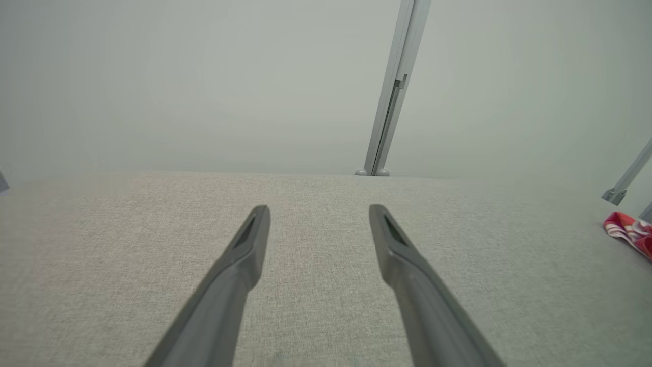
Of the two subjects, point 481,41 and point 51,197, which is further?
point 481,41

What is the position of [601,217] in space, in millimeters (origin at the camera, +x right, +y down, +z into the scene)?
(470, 66, 400)

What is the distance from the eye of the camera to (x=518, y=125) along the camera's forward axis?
2.272 ft

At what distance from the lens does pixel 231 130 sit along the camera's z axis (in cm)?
59.1

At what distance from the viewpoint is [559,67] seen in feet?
2.024

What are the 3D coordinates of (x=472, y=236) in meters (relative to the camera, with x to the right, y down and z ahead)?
(0.170, 0.067, 0.286)

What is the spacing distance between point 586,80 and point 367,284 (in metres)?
0.872

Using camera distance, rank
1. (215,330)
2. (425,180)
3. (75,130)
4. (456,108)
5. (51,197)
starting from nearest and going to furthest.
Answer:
(215,330), (51,197), (425,180), (75,130), (456,108)

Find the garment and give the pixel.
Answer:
(629, 230)

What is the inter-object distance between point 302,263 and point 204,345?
17.6 cm

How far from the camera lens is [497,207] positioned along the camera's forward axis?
363 millimetres

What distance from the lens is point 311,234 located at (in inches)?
10.35

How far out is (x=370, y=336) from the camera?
0.176 m

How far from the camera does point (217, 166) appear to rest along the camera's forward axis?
2.064 ft

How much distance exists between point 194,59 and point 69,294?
1.527 ft

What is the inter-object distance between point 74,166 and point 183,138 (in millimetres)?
264

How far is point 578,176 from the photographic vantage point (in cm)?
80.2

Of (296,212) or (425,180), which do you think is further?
(425,180)
